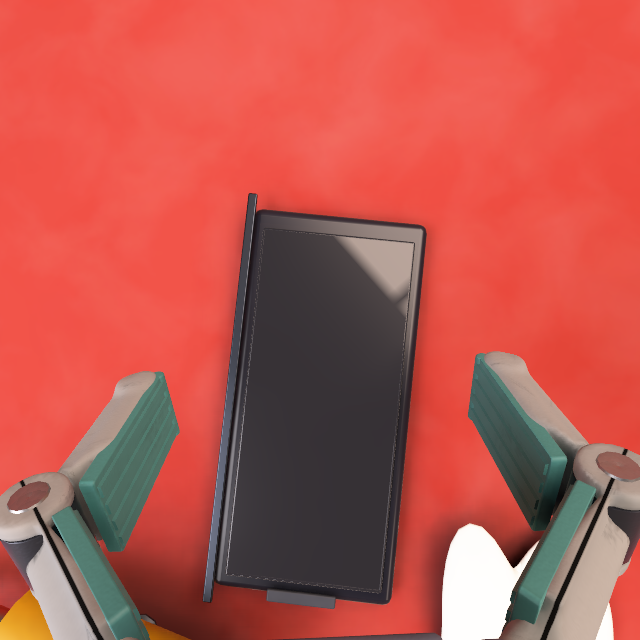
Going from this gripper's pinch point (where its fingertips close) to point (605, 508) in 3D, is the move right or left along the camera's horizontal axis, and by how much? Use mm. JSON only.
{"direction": "right", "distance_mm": 54}

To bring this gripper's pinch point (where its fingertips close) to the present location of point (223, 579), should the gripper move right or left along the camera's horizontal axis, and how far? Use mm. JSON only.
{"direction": "left", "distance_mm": 40}

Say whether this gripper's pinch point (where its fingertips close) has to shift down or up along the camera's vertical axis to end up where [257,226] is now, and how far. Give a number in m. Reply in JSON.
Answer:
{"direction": "up", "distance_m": 0.063}

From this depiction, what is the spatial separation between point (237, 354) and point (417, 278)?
3.21 inches

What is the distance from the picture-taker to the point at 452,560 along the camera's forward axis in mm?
163

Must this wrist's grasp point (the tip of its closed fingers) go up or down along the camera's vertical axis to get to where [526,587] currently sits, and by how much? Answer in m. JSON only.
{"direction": "down", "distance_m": 0.019}

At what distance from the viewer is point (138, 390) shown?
0.390ft

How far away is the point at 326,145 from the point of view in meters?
0.18

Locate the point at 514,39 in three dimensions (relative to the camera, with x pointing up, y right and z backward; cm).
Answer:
(12.5, 8.7, -18.4)

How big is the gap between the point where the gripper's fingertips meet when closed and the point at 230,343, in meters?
0.06

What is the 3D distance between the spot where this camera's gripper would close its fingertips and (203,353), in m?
0.07

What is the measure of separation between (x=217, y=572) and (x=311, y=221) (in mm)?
151

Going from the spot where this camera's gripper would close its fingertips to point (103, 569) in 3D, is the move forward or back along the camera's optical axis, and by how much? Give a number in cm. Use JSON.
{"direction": "back", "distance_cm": 6.2}

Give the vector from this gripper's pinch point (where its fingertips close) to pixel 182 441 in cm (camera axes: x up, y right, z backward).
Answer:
(-3.0, -6.0, -4.6)

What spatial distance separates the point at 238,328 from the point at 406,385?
7.4 cm

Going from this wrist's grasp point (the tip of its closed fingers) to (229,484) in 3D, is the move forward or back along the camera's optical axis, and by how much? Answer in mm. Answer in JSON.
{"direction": "forward", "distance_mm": 37}

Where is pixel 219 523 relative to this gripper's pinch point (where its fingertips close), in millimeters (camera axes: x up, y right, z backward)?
(-60, -41, -35)

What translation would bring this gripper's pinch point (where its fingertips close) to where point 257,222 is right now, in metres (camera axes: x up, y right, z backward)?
(0.065, -0.027, -0.041)

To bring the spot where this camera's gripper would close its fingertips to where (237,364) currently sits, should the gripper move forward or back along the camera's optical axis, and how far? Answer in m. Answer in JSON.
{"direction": "forward", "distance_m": 0.037}

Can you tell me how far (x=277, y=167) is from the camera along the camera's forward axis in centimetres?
18.4
